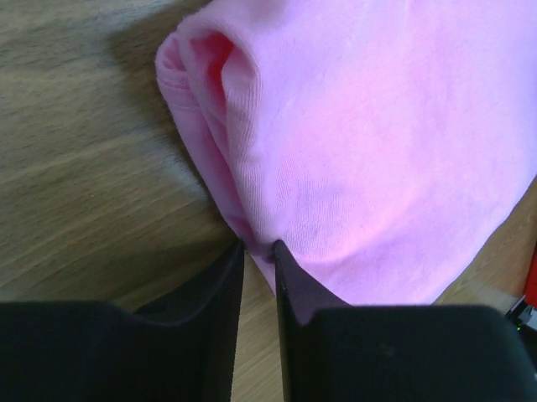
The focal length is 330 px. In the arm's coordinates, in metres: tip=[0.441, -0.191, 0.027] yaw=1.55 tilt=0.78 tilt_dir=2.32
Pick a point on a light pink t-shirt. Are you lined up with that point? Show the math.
Light pink t-shirt: at (377, 151)
Where the gripper would land if it went straight down: (256, 246)
Offset right in the image ≈ 0.059 m
Offset up in the image ≈ 0.038 m
Image right, in the arm's axes = (cos(yaw), sin(yaw)) = (cos(1.55), sin(1.55)) = (0.021, 1.000)
Image up, in the arm's axes = (-sin(yaw), cos(yaw)) = (-1.000, 0.021)
Move = offset right × image right + offset up × image up = 0.059 × (0.021, 1.000) + 0.038 × (-1.000, 0.021) = (-0.037, 0.060) m
Target = tip + move = (0.441, -0.191) + (-0.037, 0.060) = (0.404, -0.131) m
Length of the move = √((-0.037)² + 0.060²) = 0.070 m
Lined up (within 0.02 m)? 0.070 ≥ 0.02, so no
